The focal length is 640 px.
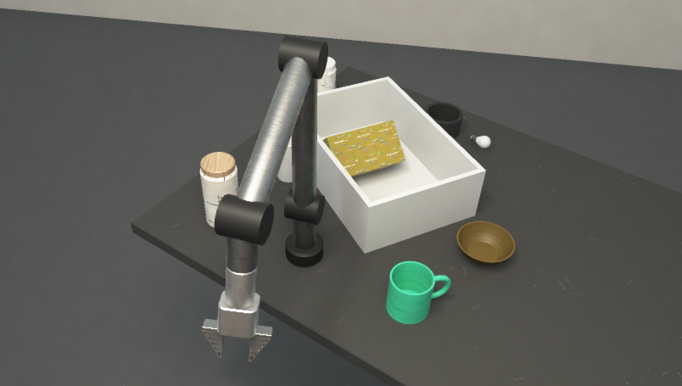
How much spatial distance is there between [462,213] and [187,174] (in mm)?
1701

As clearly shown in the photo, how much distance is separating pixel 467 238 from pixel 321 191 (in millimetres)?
321

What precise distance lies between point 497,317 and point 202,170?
59.3cm

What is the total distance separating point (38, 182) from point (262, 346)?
209.6 cm

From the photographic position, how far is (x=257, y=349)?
922 mm

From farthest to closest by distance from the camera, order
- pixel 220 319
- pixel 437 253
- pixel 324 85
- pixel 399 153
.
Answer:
pixel 324 85 > pixel 399 153 > pixel 437 253 > pixel 220 319

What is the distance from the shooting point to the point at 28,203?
8.407 ft

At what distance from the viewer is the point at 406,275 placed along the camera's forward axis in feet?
3.724

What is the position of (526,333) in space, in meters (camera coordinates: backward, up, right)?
(-1.104, -0.242, 0.319)

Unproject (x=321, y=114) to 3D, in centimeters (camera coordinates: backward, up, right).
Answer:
(-146.2, 17.9, -4.3)

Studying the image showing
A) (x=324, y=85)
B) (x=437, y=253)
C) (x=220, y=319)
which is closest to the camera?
(x=220, y=319)

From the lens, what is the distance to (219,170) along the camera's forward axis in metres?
1.172

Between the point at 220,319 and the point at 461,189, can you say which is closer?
the point at 220,319

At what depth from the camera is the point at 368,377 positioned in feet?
6.640

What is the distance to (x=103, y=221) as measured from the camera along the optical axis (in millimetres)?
2501

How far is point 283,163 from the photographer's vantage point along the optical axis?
52.81 inches

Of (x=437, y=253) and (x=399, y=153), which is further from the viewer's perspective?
(x=399, y=153)

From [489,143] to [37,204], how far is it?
1891mm

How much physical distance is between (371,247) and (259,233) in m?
0.470

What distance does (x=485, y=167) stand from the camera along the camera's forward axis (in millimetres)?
1449

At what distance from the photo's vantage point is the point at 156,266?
2338 millimetres

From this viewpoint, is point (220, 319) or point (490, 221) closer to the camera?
point (220, 319)

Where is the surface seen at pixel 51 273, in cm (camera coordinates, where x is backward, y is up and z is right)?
(-229.3, -28.6, -102.9)
